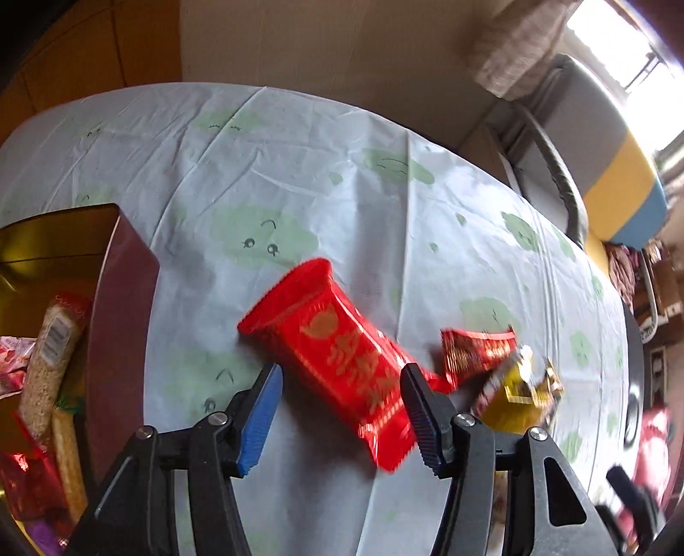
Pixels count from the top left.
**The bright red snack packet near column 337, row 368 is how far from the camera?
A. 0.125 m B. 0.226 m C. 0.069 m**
A.

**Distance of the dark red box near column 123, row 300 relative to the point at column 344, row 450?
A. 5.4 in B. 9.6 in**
A.

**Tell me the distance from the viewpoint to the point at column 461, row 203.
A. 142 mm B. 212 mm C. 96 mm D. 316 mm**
B.

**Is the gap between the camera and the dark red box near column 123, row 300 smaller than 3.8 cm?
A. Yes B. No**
B.

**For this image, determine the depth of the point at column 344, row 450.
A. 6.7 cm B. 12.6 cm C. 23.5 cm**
B.

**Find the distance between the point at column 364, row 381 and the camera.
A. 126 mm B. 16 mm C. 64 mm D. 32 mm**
A.

